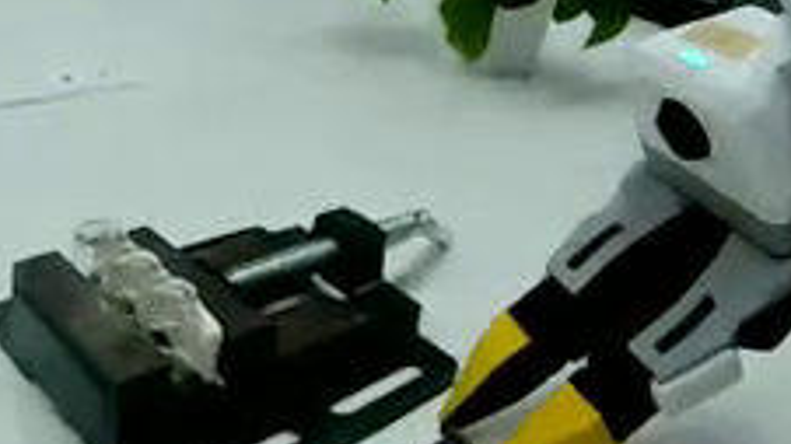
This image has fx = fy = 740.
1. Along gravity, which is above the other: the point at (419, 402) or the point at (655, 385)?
point at (655, 385)
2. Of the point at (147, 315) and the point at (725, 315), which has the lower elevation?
point at (147, 315)
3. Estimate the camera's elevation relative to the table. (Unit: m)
0.186
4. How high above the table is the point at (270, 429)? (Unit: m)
0.000
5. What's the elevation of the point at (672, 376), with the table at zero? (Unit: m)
0.066
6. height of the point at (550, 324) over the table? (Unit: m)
0.052
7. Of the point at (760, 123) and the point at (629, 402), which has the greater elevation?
point at (760, 123)
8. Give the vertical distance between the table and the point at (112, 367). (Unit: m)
0.044
